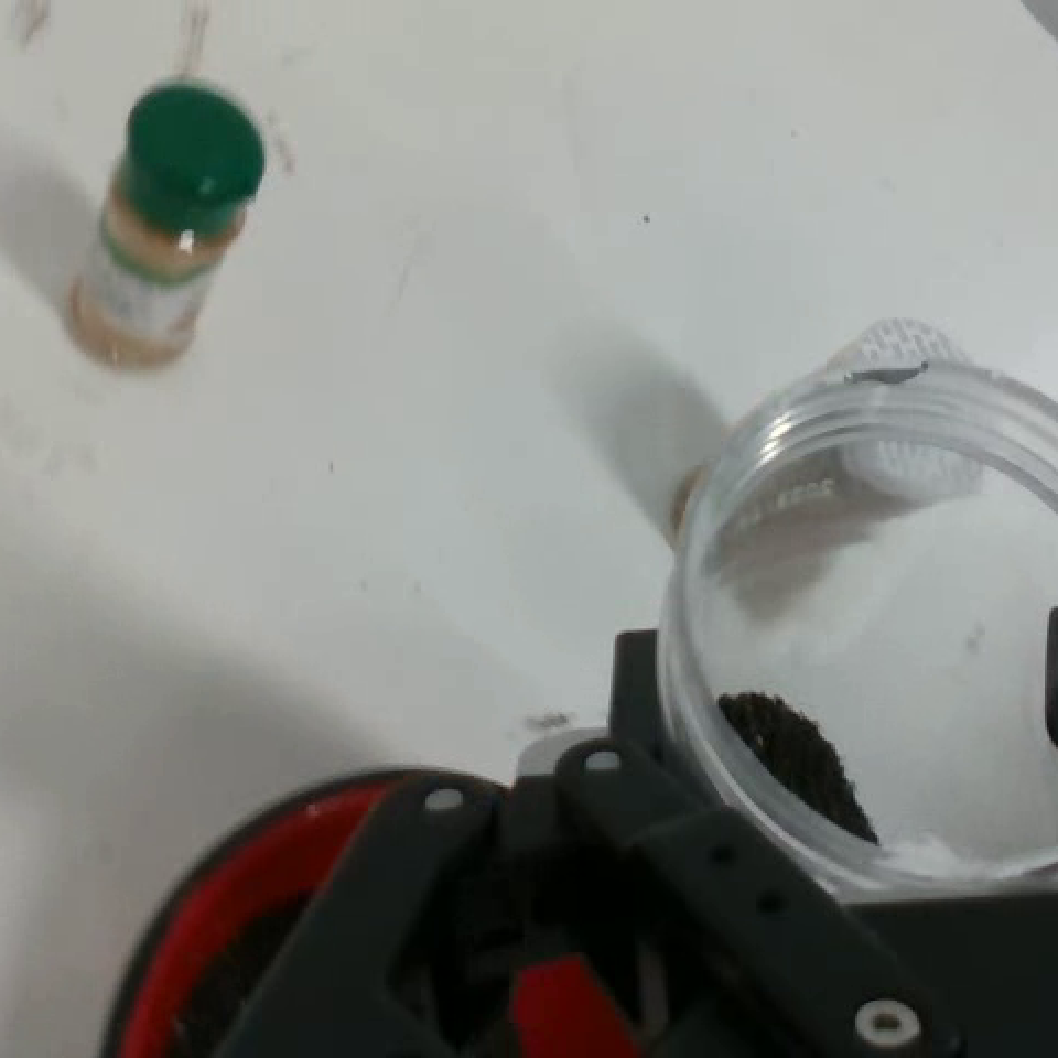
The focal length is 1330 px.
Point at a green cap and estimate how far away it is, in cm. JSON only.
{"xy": [192, 170], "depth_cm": 35.5}
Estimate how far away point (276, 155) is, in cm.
49.3
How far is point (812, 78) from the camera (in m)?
0.68
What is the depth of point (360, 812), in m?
0.36
